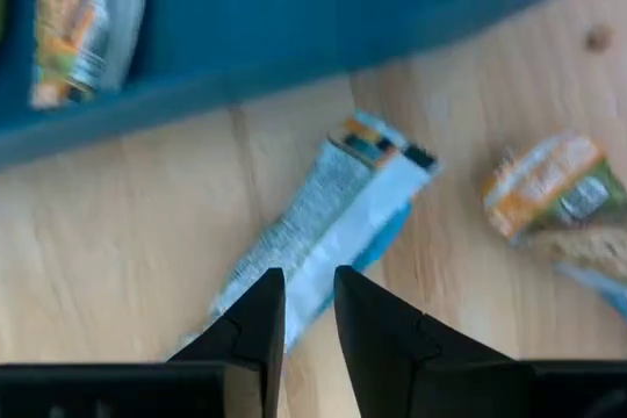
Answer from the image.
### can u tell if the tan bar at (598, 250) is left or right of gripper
right

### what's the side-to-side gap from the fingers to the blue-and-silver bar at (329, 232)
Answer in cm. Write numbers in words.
one centimetre to the right

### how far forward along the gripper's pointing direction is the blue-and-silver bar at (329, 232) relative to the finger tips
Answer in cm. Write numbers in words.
two centimetres

